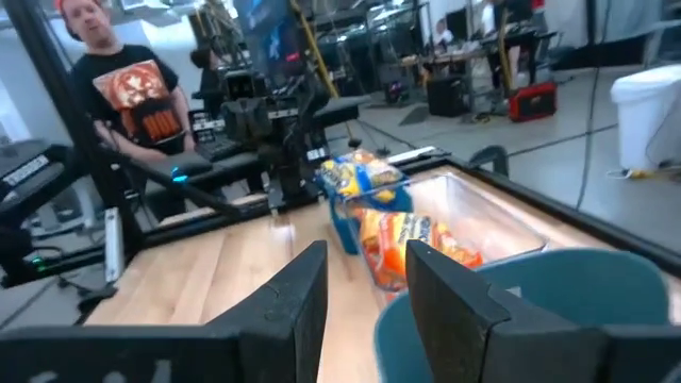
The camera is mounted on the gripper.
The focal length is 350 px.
The camera sees pixel [301, 331] at a depth of 2.5 in.
Along the depth axis, pixel [509, 43] lies beyond pixel [626, 221] by 86.8 in.
In the depth comparison of pixel [226, 170] and pixel [590, 302], the closer one is pixel [590, 302].
Comparing pixel [445, 98] with pixel [166, 277], the nearer to the camera is pixel [166, 277].
The straight-line distance between pixel [626, 221] and pixel [301, 331] is 91.3 in.
A straight line from pixel [166, 277] to pixel [226, 170] would be 18.3 in long.
Going straight from pixel [509, 43] to pixel [445, 98] covers 39.1 in.
